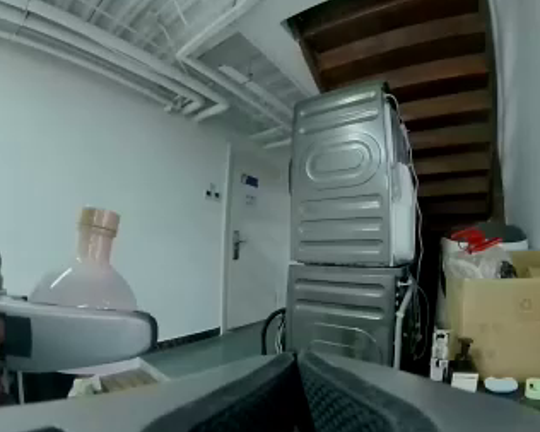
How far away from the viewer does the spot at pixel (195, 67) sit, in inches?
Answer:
73.3 inches
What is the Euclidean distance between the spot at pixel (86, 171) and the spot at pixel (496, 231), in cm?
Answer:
278.9 centimeters
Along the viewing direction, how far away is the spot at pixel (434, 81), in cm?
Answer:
144.0 centimeters
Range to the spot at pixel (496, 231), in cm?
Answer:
116.0 centimeters
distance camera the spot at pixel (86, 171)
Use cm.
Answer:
177.2 centimeters
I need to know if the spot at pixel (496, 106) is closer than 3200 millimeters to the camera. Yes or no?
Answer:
yes
